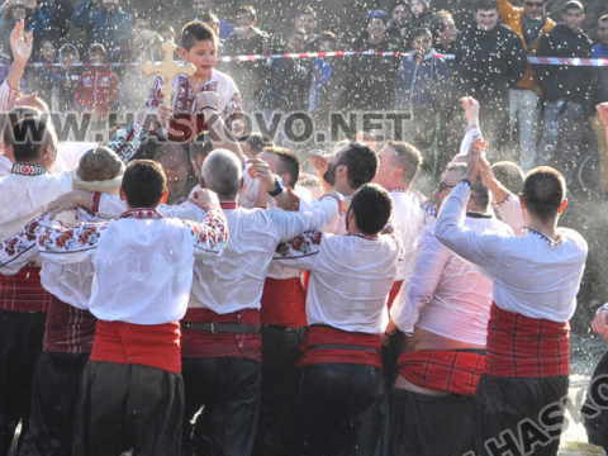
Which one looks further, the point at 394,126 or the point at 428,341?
the point at 394,126

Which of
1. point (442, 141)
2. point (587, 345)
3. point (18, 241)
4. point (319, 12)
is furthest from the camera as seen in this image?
point (319, 12)

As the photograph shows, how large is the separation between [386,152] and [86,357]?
1.94 meters

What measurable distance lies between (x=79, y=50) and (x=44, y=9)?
2.22 ft

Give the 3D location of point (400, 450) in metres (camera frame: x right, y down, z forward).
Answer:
(0.49, 1.13, 6.06)

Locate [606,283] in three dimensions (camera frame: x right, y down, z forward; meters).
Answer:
(2.64, 0.48, 10.66)

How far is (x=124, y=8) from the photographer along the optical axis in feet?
59.2

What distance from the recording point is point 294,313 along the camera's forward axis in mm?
6101

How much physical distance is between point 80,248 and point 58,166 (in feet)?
6.49

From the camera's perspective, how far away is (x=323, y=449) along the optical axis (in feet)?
20.1

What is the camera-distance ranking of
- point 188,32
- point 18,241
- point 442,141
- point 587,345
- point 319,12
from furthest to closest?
point 319,12 > point 442,141 > point 587,345 > point 188,32 > point 18,241

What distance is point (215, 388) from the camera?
18.0 feet

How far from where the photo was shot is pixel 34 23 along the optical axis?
529 inches

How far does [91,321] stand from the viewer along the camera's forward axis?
5587 mm

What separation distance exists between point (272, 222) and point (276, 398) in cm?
107

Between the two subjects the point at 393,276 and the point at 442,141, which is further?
the point at 442,141

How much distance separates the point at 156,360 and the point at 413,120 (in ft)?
24.9

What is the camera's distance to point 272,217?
5.60 metres

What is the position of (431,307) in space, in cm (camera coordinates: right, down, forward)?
(64, 40, 605)

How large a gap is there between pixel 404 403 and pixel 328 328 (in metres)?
0.61

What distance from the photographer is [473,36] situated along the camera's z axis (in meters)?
11.9

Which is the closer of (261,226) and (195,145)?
(261,226)

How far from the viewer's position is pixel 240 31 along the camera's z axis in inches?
526
